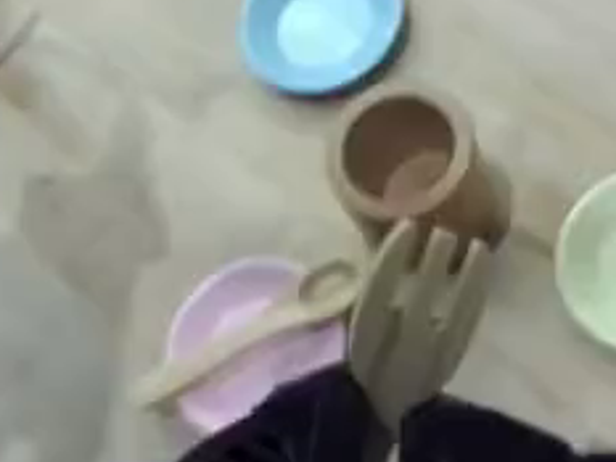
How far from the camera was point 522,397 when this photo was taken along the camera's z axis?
37.2 cm

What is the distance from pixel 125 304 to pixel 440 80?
6.85 inches

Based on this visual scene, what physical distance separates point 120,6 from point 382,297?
0.35m

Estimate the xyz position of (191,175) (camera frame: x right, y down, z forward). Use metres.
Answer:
(-0.053, -0.025, 0.458)

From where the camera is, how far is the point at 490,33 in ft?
1.45

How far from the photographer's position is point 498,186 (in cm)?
41.1

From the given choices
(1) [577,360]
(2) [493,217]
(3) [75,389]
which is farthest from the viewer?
(3) [75,389]

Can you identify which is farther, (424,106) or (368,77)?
(368,77)

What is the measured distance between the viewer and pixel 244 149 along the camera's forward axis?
455mm

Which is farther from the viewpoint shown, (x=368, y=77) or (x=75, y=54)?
(x=75, y=54)

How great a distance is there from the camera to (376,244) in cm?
39.6

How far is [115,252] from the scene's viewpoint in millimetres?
453

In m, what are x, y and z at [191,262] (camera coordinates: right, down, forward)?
(-0.052, 0.015, 0.439)

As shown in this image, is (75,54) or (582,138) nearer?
(582,138)

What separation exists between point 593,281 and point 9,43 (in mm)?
326

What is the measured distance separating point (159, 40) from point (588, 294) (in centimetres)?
24.9

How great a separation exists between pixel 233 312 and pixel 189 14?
0.16 meters

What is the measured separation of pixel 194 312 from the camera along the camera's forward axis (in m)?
0.42

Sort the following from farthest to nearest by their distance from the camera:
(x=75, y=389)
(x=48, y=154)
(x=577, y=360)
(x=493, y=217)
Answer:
(x=48, y=154) → (x=75, y=389) → (x=493, y=217) → (x=577, y=360)

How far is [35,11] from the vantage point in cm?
52.6

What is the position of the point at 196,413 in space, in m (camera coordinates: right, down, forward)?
(-0.045, 0.075, 0.397)

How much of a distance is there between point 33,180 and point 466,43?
0.22 metres

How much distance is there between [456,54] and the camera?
0.44 metres
